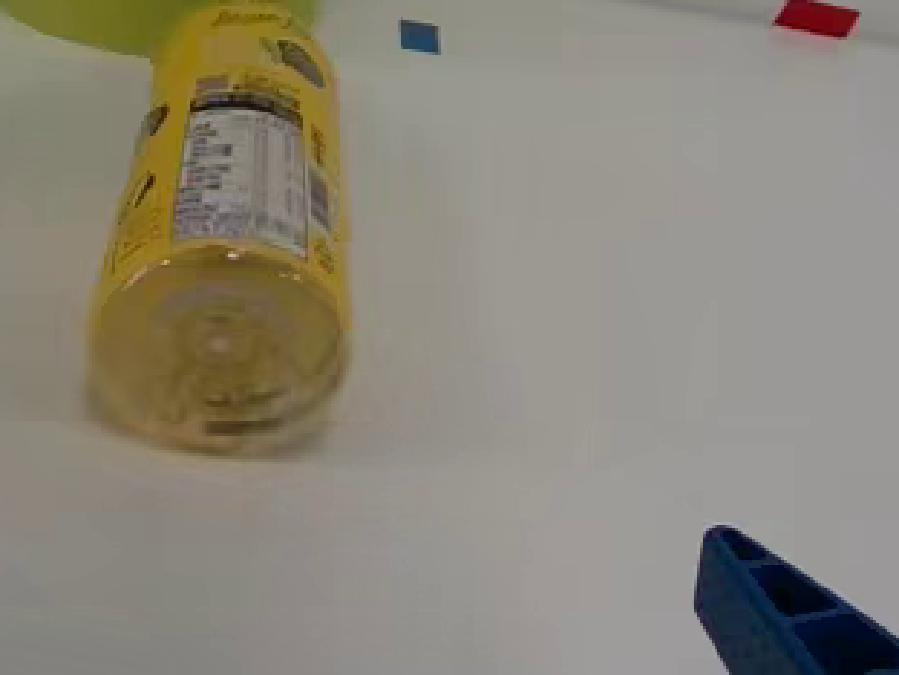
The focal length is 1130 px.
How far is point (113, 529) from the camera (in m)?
0.262
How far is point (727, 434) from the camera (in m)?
0.330
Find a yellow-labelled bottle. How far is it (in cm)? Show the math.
Location: (223, 284)
Opposite edges: (116, 223), (344, 223)
Span in pixels = 344 - 116 = 228 px
Physical span: about 5.7 cm
Depth = focal length * physical span / span in pixels = 1130 * 5.7 / 228 = 28.2 cm
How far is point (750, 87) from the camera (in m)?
0.565
